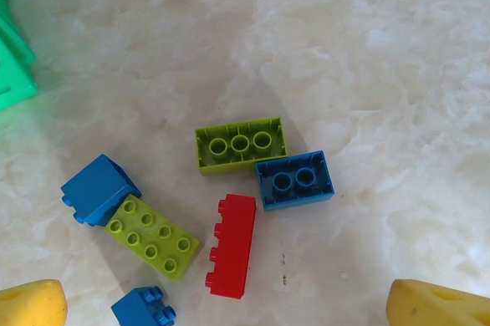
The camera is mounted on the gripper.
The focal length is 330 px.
- With a gradient filter shading the lower part of the frame, which of the blue brick at pixel column 144, row 318 or the lime brick at pixel column 151, row 236 receives heavier shading?
- the blue brick
- Scanning sideways across the image, starting from which edge, right or left, would the lime brick at pixel column 151, row 236 turn up later?
- right
- Suppose the blue brick at pixel column 144, row 318 gets flicked horizontally so it leaves the picture as soon as possible. Does it go right or left?
- left
